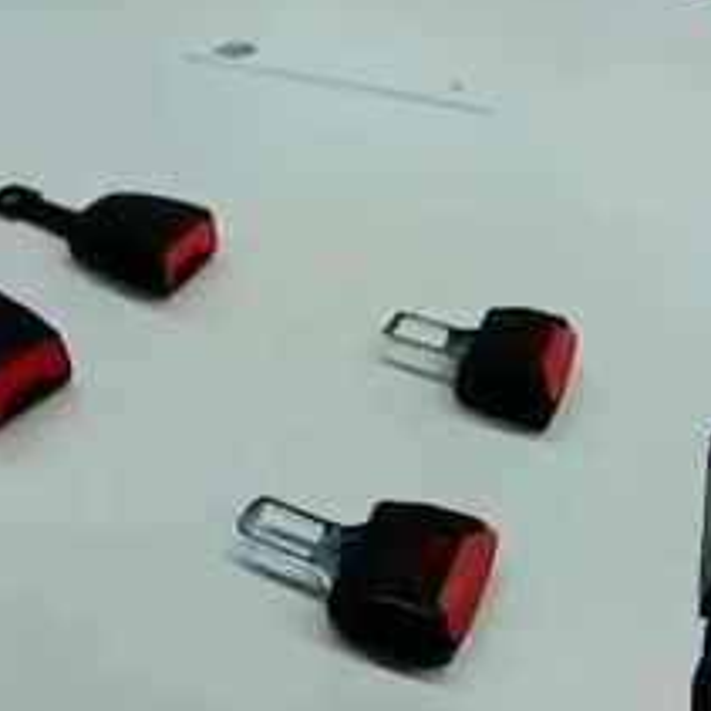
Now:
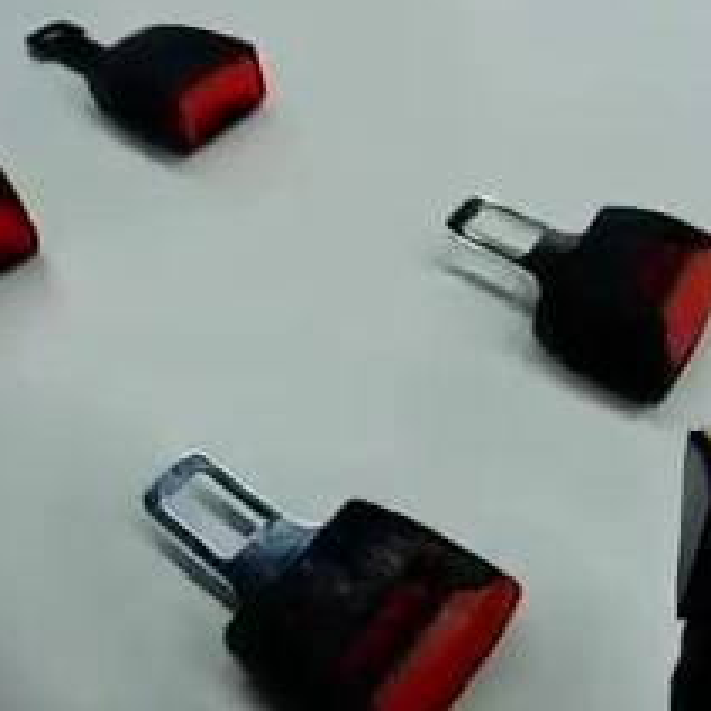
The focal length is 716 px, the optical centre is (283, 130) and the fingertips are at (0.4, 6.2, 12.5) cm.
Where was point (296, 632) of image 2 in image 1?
[368, 589]
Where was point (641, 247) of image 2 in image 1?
[518, 330]
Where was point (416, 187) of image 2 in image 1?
[347, 304]
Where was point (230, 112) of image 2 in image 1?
[194, 262]
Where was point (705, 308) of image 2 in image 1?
[567, 365]
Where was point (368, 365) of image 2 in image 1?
[349, 428]
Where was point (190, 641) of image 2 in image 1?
[286, 619]
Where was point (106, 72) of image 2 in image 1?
[82, 232]
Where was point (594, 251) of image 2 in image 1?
[488, 337]
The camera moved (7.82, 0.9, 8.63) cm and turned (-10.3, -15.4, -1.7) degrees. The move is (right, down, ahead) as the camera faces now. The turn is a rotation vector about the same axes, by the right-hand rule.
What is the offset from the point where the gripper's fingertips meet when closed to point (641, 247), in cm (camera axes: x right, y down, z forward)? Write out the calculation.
Match in image 1: (518, 330)
Lens distortion: too large to triangulate
Depth ≈ 18.7 cm
Right of the camera ≈ 10.4 cm
Down from the camera ≈ 3.4 cm
From the fingertips = (right, down, depth) − fingertips = (10.4, 3.4, 18.7) − (0.4, 6.2, 12.5) = (10.0, -2.8, 6.2) cm
Between the fingers? no
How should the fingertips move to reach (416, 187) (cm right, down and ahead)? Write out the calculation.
Match in image 1: (347, 304)
Lens distortion: small
Without the rotation = (347, 304) rotated by (10.3, 15.4, 1.7) degrees = (543, 183)
Shift in x = 543 − 416 = 127 px
Pixels from centre = 543 − 283 = 260 px
Depth = (focal length × move right − pixels from centre × move ahead) / shift = (716 × 7.82 − 260 × 8.63) / 127 = (5599.12 − 2243.8) / 127 = 3355.32 / 127 = 26.4 cm
Right of the camera = (x − centre x) × depth / focal length = (416 − 283) × 26.4 / 716 = 4.9 cm
Down from the camera = (y − centre y) × depth / focal length = (187 − 130) × 26.4 / 716 = 2.1 cm
From the fingertips = (right, down, depth) − fingertips = (4.9, 2.1, 26.4) − (0.4, 6.2, 12.5) = (4.5, -4.1, 13.9) cm
Between the fingers? no
